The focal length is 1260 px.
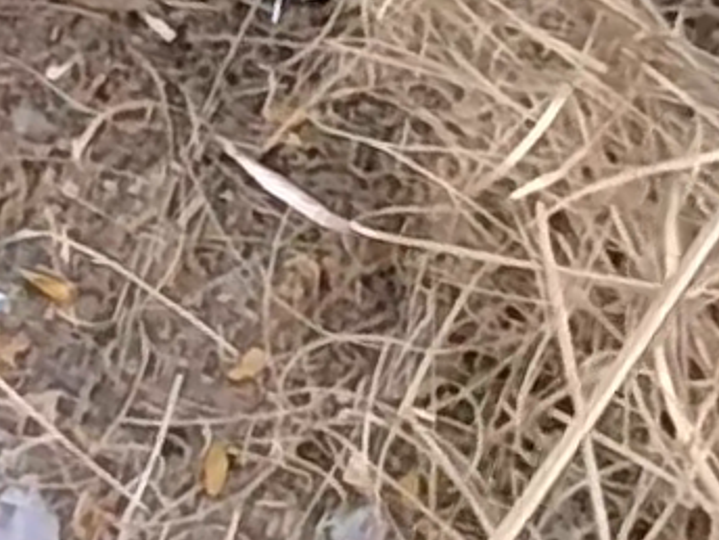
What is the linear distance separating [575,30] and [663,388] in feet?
0.885

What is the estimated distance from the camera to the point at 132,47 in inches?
40.24

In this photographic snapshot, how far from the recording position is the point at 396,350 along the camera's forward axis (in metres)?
0.872

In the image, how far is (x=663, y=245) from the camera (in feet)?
2.615

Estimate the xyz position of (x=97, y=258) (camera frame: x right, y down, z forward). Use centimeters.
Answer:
(-19.5, -0.9, 94.8)

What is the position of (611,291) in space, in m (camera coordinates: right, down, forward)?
(0.163, 0.014, 0.811)

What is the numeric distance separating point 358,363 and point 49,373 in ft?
0.746

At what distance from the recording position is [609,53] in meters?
0.880

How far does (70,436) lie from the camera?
91.1 cm

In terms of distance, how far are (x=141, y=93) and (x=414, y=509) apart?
393 millimetres

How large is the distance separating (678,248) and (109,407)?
1.372 feet

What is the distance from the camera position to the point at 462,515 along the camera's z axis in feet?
2.827

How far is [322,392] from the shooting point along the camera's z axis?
88.9 centimetres

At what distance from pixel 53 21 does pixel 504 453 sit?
0.514 metres

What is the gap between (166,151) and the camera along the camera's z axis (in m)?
0.975

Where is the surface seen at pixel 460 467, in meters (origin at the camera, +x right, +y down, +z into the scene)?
(0.069, 0.135, 0.857)

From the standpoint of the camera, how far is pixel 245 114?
3.267 feet
